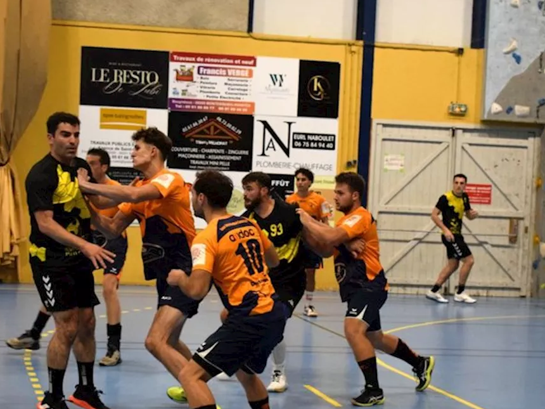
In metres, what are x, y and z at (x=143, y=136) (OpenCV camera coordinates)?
(-0.94, -0.50, 7.41)

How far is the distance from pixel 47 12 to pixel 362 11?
5.52m

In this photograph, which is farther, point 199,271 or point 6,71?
point 6,71

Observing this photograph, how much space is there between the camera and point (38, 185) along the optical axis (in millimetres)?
6921

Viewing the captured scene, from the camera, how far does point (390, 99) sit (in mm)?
18130

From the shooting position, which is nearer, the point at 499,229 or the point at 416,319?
the point at 416,319

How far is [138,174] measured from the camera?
1721 centimetres

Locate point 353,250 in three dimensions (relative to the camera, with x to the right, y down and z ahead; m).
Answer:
(0.67, 0.38, 8.28)

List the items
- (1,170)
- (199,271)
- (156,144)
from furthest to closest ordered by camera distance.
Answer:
(1,170)
(156,144)
(199,271)

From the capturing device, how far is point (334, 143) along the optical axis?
18.0m

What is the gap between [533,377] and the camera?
31.8 ft

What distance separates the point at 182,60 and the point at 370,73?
3.37 metres

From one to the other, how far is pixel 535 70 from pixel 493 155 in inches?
67.1

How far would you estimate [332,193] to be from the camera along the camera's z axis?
1796 centimetres

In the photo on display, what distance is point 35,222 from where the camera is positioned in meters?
7.03

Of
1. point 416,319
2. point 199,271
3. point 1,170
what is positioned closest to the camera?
point 199,271

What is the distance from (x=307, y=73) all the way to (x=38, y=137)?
4.78m

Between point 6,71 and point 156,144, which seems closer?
point 156,144

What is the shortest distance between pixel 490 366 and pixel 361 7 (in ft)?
31.2

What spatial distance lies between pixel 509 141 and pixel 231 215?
1329 cm

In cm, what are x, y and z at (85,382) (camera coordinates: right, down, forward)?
(-137, 130, 743)

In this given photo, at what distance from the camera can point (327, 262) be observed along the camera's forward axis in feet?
58.7

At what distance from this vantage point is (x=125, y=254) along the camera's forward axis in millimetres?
10198
